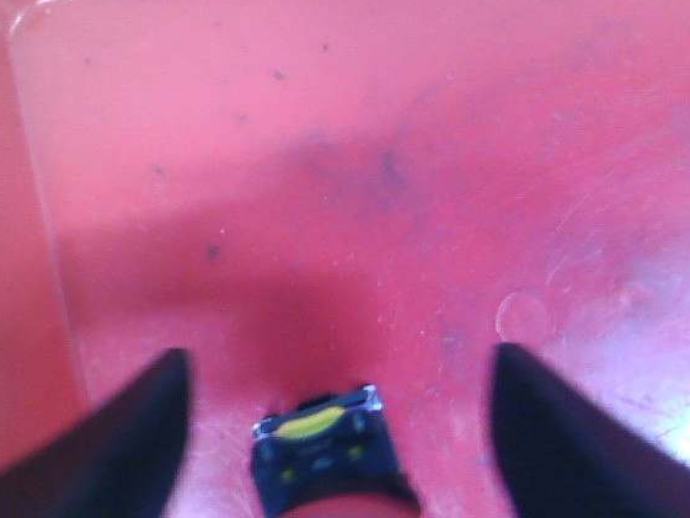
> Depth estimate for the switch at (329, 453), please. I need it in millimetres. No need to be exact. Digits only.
150
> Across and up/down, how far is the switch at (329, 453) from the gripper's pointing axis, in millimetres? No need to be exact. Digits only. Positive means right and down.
(-4, 33)
